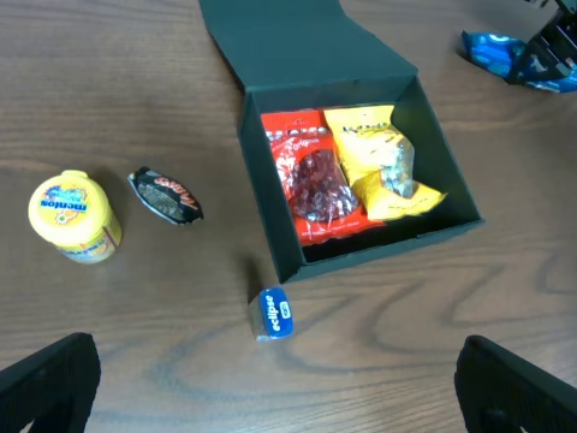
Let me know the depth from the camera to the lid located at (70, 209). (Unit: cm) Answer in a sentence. The lid located at (70, 209) lies at roughly 29.3 cm from the camera.
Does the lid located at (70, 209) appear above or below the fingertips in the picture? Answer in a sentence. The lid located at (70, 209) appears above the fingertips in the picture.
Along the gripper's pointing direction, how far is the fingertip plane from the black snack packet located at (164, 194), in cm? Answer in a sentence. Along the tool axis, the black snack packet located at (164, 194) sits beyond the tool tip by 28.9 cm.
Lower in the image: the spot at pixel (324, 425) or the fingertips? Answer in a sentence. In the image, the spot at pixel (324, 425) appears lower than the fingertips.
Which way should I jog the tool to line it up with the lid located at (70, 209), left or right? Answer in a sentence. To line up with the lid located at (70, 209), the gripper must shift left.
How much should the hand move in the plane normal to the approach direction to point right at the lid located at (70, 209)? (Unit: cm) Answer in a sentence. It's 15.3 cm to the left and 5.2 cm down in the gripper's frame.
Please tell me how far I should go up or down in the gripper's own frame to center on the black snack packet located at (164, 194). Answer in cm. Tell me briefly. Move 7.9 cm down.
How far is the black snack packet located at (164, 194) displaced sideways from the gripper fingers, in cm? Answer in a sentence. The off-center distance of the black snack packet located at (164, 194) from the gripper centerline is 11.0 cm to the left.
